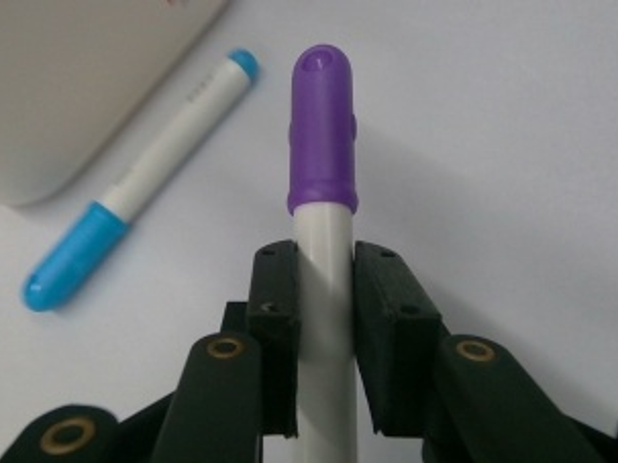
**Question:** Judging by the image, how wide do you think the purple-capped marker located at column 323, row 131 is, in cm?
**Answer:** About 1.6 centimetres.

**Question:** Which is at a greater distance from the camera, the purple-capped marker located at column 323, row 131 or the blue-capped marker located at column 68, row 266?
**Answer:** The blue-capped marker.

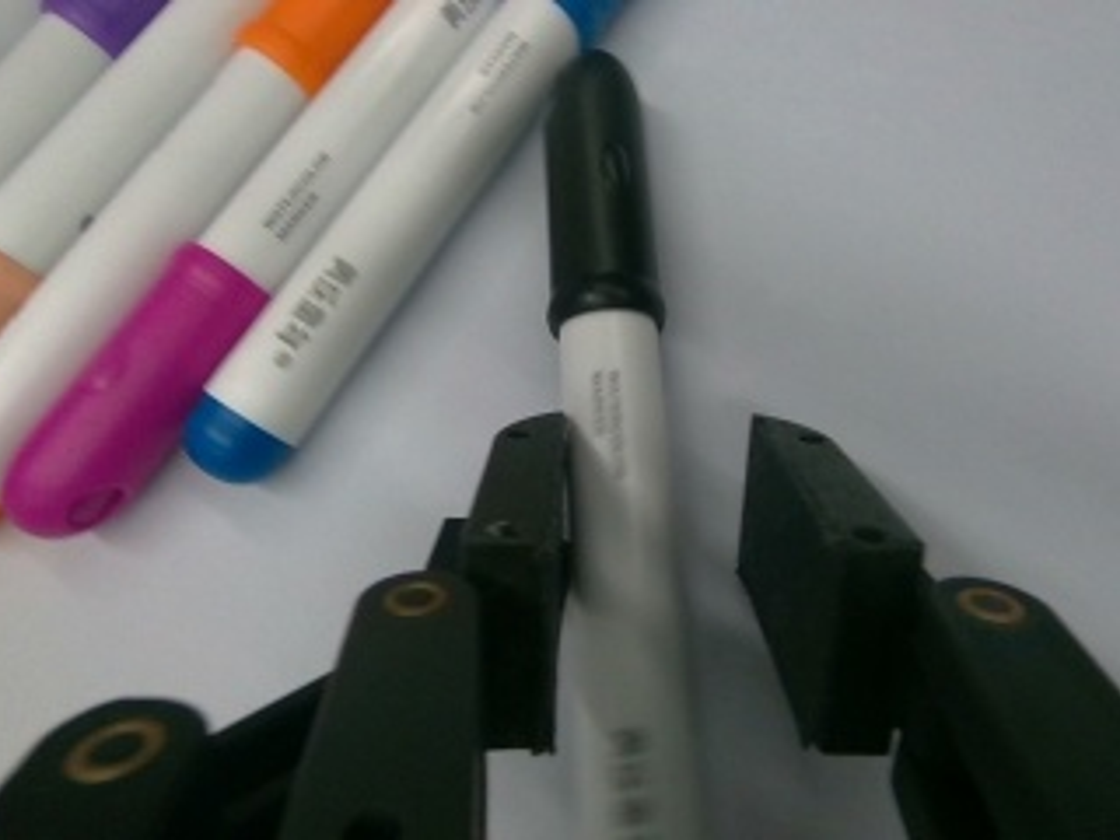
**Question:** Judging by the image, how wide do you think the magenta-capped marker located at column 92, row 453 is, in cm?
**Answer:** About 1.6 centimetres.

